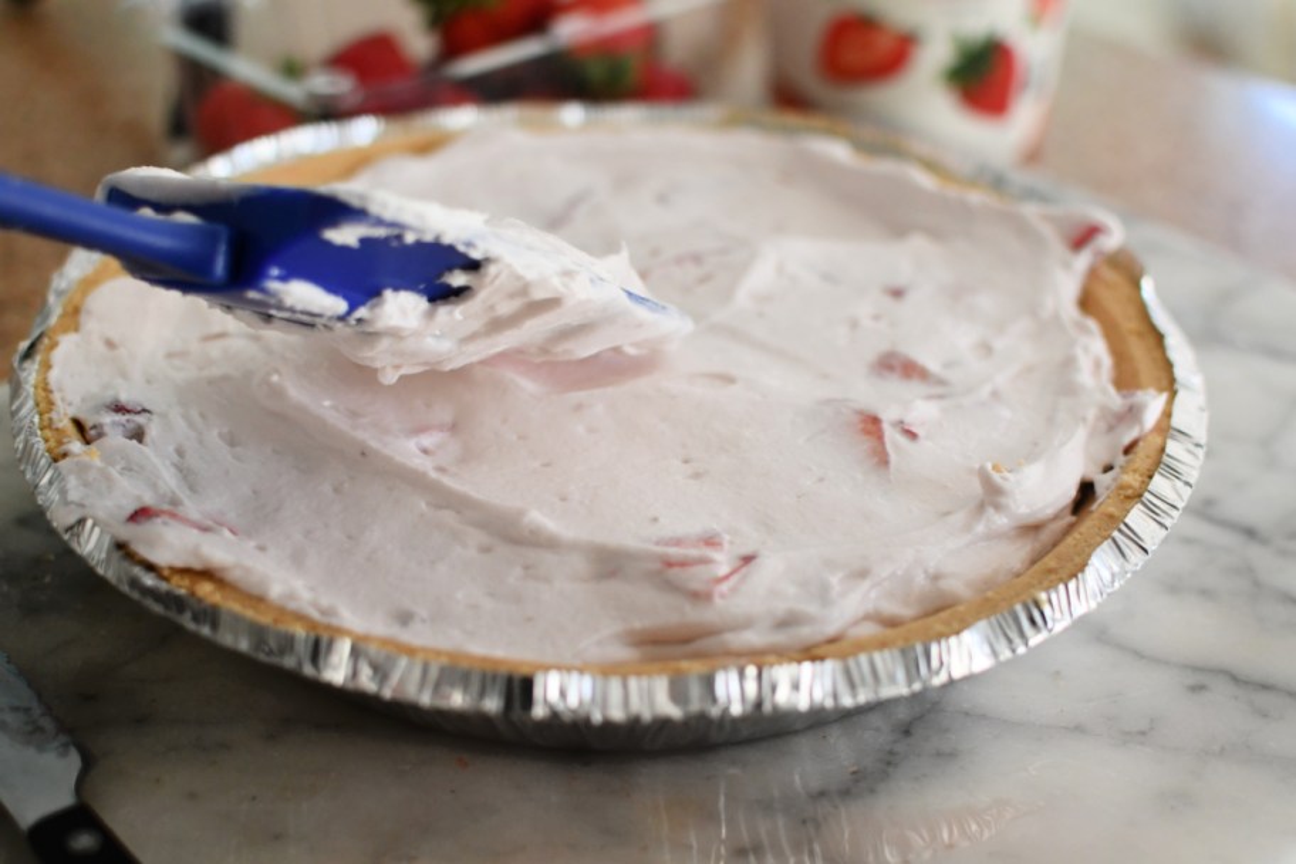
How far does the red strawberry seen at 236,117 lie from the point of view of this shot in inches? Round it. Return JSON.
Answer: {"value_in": 25}
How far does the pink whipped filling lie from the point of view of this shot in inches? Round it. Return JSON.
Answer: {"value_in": 17}
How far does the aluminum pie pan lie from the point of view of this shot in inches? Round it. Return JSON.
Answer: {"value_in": 15}
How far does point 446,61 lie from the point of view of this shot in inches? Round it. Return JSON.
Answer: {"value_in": 26}
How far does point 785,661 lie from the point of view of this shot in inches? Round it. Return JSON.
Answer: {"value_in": 16}
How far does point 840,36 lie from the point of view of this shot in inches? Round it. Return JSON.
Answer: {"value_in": 26}
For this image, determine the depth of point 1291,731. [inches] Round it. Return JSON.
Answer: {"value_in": 18}
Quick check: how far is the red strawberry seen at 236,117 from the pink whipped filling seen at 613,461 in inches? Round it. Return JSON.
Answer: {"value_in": 10}
